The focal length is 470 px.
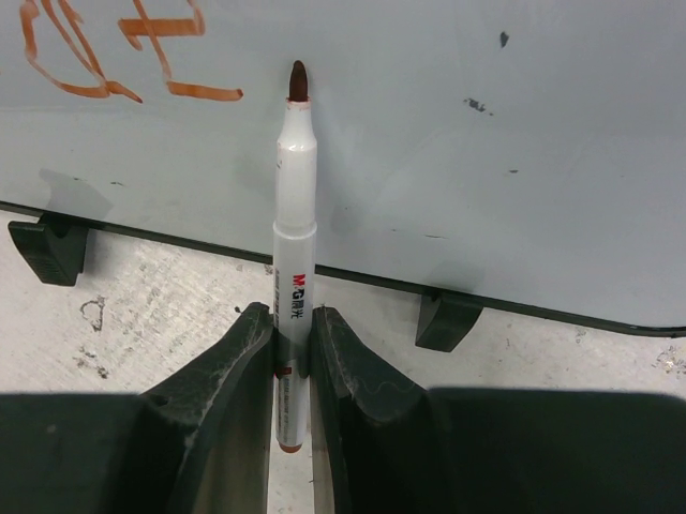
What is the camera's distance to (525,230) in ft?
0.387

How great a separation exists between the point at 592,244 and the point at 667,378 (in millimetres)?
93

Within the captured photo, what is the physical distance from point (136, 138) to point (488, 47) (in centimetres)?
8.1

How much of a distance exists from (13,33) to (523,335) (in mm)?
176

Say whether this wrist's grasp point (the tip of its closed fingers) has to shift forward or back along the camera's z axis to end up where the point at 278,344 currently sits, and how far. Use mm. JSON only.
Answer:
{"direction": "back", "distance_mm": 27}

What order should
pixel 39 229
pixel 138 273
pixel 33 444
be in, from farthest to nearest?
pixel 138 273
pixel 39 229
pixel 33 444

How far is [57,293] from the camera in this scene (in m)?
0.181

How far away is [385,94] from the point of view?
0.281 ft

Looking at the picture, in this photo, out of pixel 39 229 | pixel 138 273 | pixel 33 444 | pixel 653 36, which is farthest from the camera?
pixel 138 273

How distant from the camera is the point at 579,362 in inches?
6.99

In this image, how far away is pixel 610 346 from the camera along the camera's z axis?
0.581 ft

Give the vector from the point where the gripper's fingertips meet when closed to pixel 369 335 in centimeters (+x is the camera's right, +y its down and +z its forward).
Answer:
(2.6, 1.2, 3.0)

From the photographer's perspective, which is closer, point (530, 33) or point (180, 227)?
point (530, 33)

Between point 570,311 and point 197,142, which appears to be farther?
point 570,311

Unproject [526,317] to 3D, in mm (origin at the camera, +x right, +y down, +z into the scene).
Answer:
(67, 22, 178)

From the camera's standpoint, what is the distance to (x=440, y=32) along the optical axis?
0.072m

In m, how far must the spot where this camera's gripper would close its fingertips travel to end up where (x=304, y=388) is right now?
0.026

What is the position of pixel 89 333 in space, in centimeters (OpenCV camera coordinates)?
(-10.4, 3.1, 18.1)

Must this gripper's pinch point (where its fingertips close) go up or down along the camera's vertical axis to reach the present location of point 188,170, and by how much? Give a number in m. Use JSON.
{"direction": "up", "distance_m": 0.041}

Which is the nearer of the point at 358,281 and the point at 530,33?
the point at 530,33

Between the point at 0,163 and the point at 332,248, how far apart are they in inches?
4.13

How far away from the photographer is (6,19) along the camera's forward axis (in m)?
0.083

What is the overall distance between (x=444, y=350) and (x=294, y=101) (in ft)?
0.368

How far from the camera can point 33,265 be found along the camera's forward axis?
158 mm

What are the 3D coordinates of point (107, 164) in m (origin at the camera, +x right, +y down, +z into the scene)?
(-0.065, -0.026, 0.123)

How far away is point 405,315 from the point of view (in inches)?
7.03

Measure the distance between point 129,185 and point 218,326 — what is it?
7.0 cm
